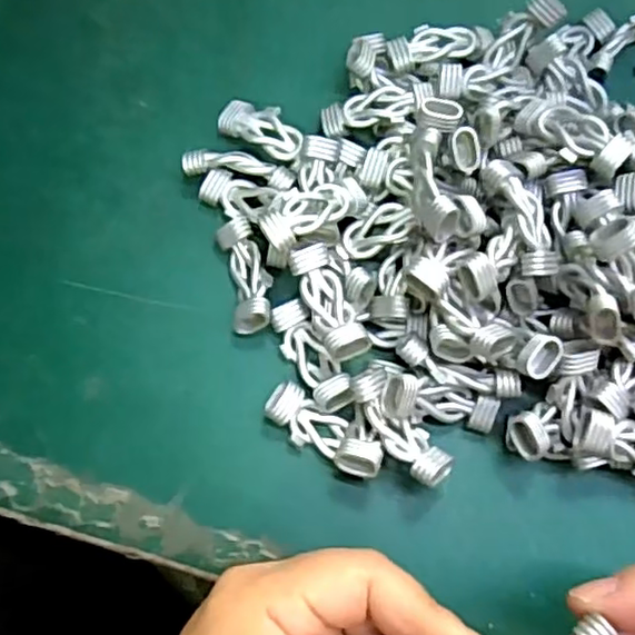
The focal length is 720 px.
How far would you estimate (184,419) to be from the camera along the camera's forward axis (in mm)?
266

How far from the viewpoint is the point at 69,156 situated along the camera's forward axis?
30.2 cm

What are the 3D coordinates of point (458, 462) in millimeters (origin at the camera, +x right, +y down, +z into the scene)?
(52, 53, 262)

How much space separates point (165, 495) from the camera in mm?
258

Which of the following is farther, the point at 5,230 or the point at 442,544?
the point at 5,230

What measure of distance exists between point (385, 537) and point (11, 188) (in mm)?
205

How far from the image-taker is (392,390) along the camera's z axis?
24.9cm

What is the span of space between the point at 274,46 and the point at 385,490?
19.8cm

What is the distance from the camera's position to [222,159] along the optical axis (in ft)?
0.930

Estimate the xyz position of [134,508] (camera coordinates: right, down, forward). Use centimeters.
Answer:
(-6.7, 6.9, 25.7)

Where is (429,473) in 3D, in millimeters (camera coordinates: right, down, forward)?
(37, 52, 239)

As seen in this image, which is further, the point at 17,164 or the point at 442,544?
the point at 17,164

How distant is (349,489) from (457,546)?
0.043 m

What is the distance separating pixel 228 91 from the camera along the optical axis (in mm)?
312

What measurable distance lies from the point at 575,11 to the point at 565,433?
7.26 inches

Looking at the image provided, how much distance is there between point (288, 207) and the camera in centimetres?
26.2

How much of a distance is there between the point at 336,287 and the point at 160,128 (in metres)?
0.107

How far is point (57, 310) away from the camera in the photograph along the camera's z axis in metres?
0.279

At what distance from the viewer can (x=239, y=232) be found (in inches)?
10.90

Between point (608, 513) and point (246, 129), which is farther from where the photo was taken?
point (246, 129)
